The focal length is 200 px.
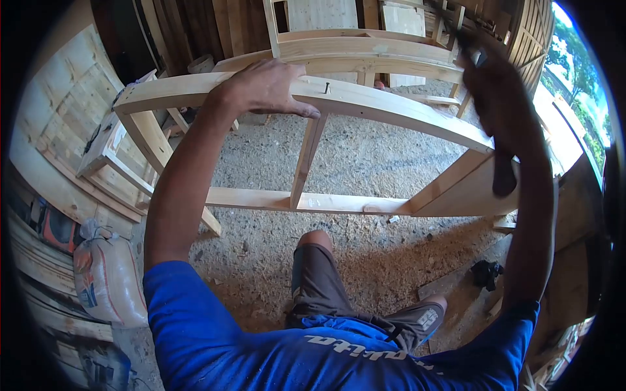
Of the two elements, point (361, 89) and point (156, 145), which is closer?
point (361, 89)

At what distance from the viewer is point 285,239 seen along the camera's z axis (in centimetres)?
101.3

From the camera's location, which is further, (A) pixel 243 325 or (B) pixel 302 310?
(A) pixel 243 325

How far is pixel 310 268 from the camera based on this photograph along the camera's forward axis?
61.6 cm

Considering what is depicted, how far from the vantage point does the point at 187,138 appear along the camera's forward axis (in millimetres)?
212

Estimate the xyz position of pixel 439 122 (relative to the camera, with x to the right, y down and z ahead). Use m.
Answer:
(0.257, -0.142, 0.330)

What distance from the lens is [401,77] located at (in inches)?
61.15

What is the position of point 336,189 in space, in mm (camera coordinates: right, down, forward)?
(133, -15, 1114)

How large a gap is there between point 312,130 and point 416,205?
59.5cm

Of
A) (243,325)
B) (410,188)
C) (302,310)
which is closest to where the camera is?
(302,310)

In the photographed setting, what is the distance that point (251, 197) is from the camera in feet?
2.097

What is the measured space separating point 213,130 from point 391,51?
1209 mm

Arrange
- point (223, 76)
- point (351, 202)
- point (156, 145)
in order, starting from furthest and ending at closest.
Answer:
point (351, 202) → point (156, 145) → point (223, 76)

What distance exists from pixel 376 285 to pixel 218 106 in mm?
947

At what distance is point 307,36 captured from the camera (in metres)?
1.158

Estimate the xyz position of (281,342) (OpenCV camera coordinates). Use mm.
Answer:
(-42, 201, 209)

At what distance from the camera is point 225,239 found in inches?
40.72

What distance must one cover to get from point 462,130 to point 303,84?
1.199 ft

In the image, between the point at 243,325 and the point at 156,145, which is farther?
the point at 243,325

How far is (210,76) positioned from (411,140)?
4.385ft

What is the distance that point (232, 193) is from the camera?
0.646m

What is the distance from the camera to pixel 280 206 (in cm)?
65.5

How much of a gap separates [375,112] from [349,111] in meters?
0.044
